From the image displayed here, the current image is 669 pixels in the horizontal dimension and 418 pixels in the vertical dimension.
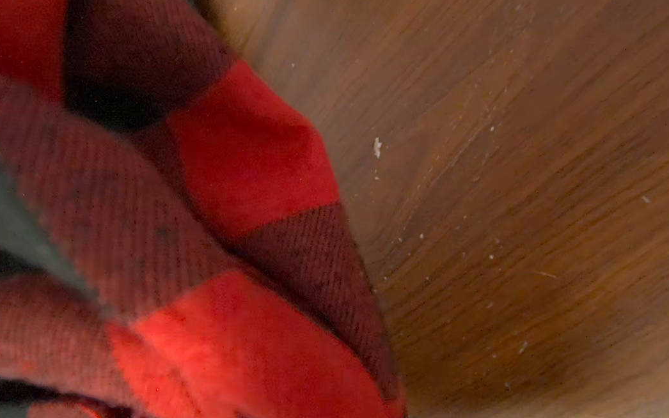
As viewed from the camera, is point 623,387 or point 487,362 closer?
point 623,387

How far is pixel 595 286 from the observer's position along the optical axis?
16.8cm

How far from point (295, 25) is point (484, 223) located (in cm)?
18.2

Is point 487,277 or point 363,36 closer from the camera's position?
point 487,277

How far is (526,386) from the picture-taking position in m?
0.183

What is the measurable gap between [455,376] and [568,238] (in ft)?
0.266

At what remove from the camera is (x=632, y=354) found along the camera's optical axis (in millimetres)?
158

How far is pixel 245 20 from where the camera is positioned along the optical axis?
0.332 metres

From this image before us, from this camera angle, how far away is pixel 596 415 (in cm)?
16.5

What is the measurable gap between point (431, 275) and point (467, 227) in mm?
30

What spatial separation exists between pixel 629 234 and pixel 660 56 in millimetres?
64

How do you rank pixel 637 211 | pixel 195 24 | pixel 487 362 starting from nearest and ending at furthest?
pixel 195 24, pixel 637 211, pixel 487 362

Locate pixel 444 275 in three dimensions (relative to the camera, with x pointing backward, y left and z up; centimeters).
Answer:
(-21.2, -5.5, -3.0)

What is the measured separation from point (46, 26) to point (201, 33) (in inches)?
0.87

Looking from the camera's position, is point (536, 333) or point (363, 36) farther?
point (363, 36)

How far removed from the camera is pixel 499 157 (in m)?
0.196

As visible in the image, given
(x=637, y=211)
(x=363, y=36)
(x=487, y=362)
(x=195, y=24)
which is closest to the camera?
(x=195, y=24)

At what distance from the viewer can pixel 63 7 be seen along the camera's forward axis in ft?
0.207

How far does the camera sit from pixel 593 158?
16.9 cm

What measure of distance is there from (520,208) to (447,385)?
0.285 feet

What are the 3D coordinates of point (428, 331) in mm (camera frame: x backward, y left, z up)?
(-216, -48, -57)

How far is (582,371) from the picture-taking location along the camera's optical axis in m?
0.170

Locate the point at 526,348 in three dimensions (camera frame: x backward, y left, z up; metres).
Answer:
(-0.184, -0.084, -0.056)
